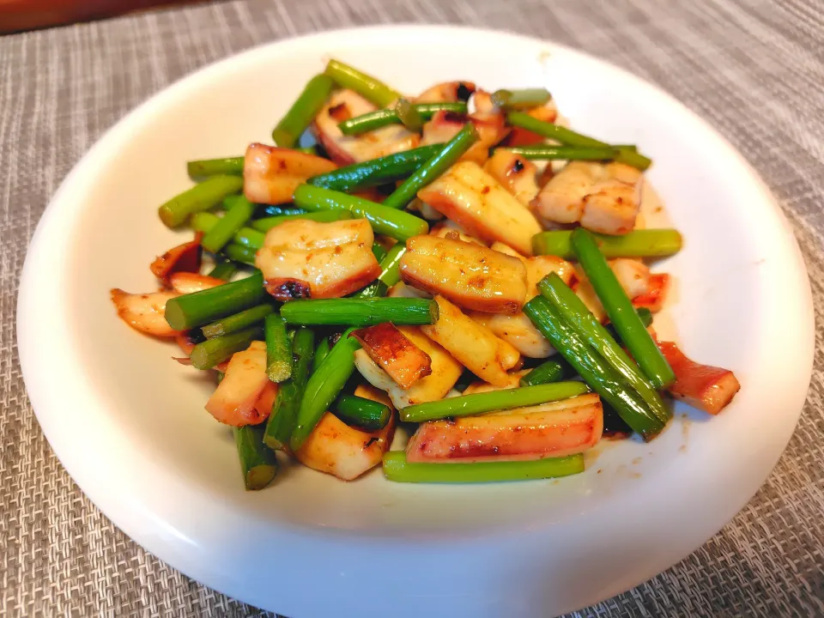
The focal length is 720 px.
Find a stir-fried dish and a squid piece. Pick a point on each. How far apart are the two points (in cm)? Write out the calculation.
Stir-fried dish: at (425, 287), depth ≈ 18.3 cm
Squid piece: at (512, 433), depth ≈ 16.7 cm
Gap across the image ≈ 4.0 cm
Depth gap = 18.3 - 16.7 = 1.6 cm
Total distance = √(gap across the image² + depth gap²) = √(4.0² + 1.6²) = 4.3 cm
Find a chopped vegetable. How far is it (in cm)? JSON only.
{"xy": [478, 469], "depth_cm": 16.8}
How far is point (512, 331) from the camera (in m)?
0.189
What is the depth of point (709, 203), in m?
0.205
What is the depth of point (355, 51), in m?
0.252
